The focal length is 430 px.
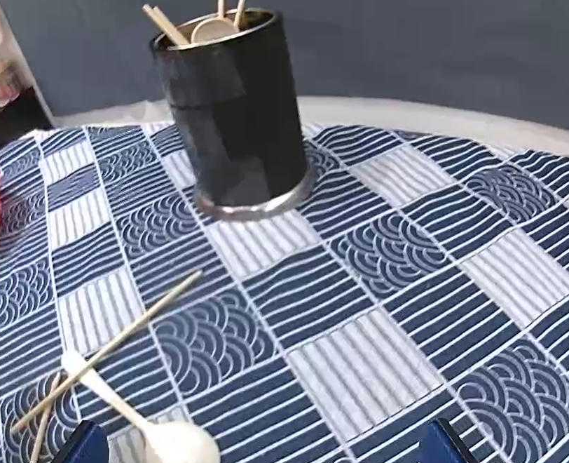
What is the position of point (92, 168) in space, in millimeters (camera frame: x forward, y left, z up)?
(502, 237, 86)

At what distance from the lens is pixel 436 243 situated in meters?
0.324

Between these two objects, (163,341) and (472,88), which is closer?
(163,341)

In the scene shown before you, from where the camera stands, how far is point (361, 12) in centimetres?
42.4

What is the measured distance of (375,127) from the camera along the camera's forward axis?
46.5 centimetres

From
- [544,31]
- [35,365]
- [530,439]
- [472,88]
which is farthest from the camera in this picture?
[472,88]

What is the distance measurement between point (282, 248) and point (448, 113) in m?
0.277

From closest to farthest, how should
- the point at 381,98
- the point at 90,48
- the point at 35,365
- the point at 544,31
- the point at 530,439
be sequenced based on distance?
the point at 530,439
the point at 35,365
the point at 544,31
the point at 381,98
the point at 90,48

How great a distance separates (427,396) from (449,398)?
0.045ft

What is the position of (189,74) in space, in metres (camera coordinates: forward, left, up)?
(0.292, 0.066, 0.115)

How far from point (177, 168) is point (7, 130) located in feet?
1.356

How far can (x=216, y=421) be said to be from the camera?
0.788 ft

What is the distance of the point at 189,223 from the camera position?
1.262 ft

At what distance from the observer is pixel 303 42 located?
473mm

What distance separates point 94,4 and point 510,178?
56.2 centimetres

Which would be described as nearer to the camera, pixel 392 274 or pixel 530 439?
pixel 530 439

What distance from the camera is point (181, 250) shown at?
35.9 centimetres

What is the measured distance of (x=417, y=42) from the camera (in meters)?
0.425

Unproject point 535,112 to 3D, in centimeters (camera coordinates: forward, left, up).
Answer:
(42.1, -28.3, 14.7)

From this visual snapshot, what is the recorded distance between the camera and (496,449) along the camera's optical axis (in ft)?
0.660

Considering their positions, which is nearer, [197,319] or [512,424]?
[512,424]

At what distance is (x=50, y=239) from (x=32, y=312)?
0.329 feet

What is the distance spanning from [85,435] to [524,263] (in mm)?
315
